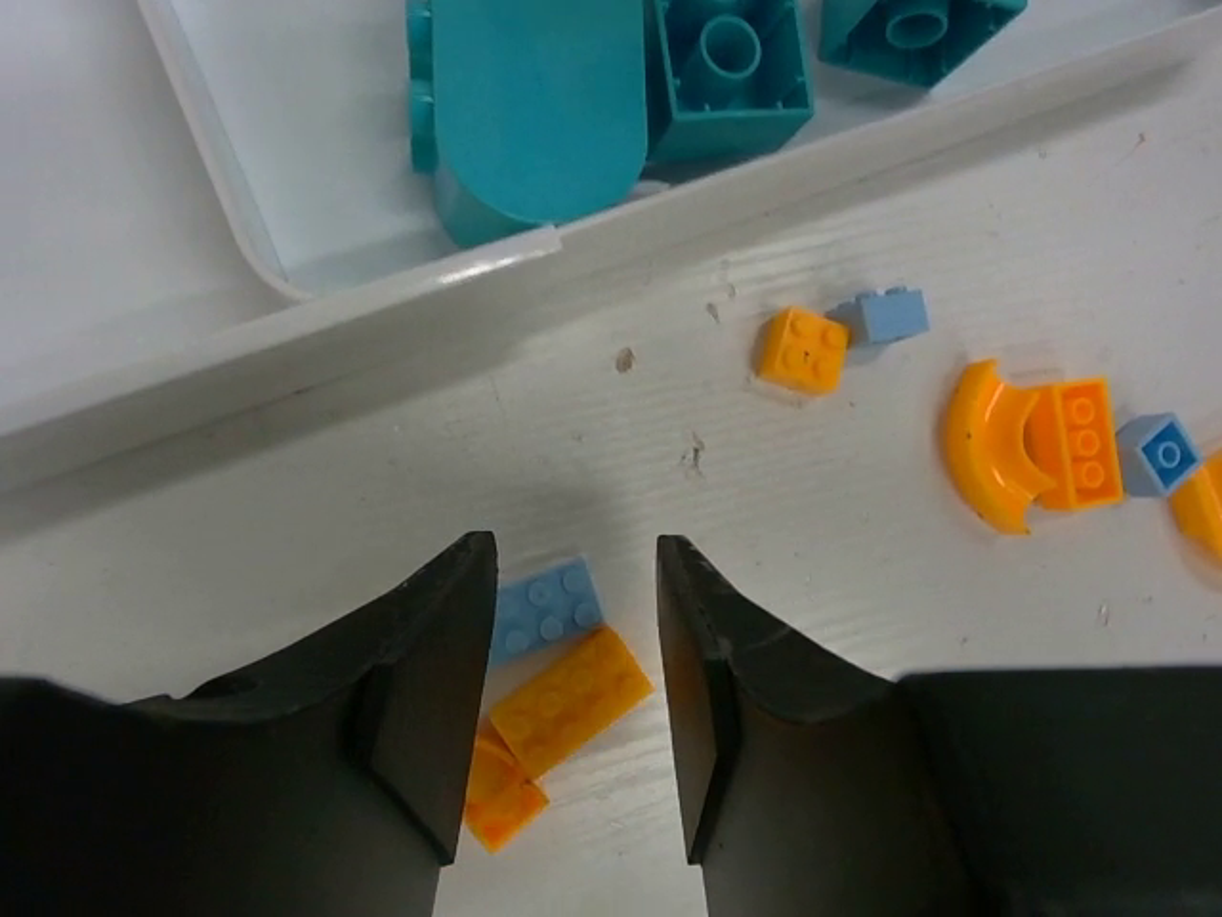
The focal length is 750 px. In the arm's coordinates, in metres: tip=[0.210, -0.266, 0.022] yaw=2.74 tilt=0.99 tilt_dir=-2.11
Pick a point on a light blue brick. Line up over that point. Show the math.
Light blue brick: at (550, 608)
Going straight down, the gripper lands at: (572, 548)
Error right in the picture ≈ -0.005 m
Error up in the picture ≈ -0.013 m
Picture right, in the arm's axes = (cos(yaw), sin(yaw)) = (cos(2.74), sin(2.74)) = (-0.920, 0.391)
Picture up, in the arm's axes = (-sin(yaw), cos(yaw)) = (-0.391, -0.920)
Move = error right × picture right + error up × picture up = -0.005 × (-0.920, 0.391) + (-0.013) × (-0.391, -0.920) = (0.010, 0.010) m
New position = tip + move = (0.210, -0.266) + (0.010, 0.010) = (0.220, -0.256) m
Length of the move = √(0.010² + 0.010²) = 0.014 m
Lined up before the move (within 0.02 m)? 0.014 < 0.02, so yes
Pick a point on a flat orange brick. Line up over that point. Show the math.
Flat orange brick: at (569, 700)
Going straight down, the gripper lands at: (572, 548)
Error right in the picture ≈ -0.002 m
Error up in the picture ≈ -0.031 m
Picture right, in the arm's axes = (cos(yaw), sin(yaw)) = (cos(2.74), sin(2.74)) = (-0.920, 0.391)
Picture up, in the arm's axes = (-sin(yaw), cos(yaw)) = (-0.391, -0.920)
Move = error right × picture right + error up × picture up = -0.002 × (-0.920, 0.391) + (-0.031) × (-0.391, -0.920) = (0.014, 0.028) m
New position = tip + move = (0.210, -0.266) + (0.014, 0.028) = (0.224, -0.238) m
Length of the move = √(0.014² + 0.028²) = 0.031 m
Lined up before the move (within 0.02 m)? 0.031 ≥ 0.02, so no
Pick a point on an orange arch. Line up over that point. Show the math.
Orange arch: at (993, 446)
Going straight down, the gripper lands at: (572, 548)
Error right in the picture ≈ 0.104 m
Error up in the picture ≈ 0.024 m
Picture right, in the arm's axes = (cos(yaw), sin(yaw)) = (cos(2.74), sin(2.74)) = (-0.920, 0.391)
Picture up, in the arm's axes = (-sin(yaw), cos(yaw)) = (-0.391, -0.920)
Move = error right × picture right + error up × picture up = 0.104 × (-0.920, 0.391) + 0.024 × (-0.391, -0.920) = (-0.105, 0.019) m
New position = tip + move = (0.210, -0.266) + (-0.105, 0.019) = (0.105, -0.247) m
Length of the move = √((-0.105)² + 0.019²) = 0.107 m
Lined up before the move (within 0.02 m)? 0.107 ≥ 0.02, so no
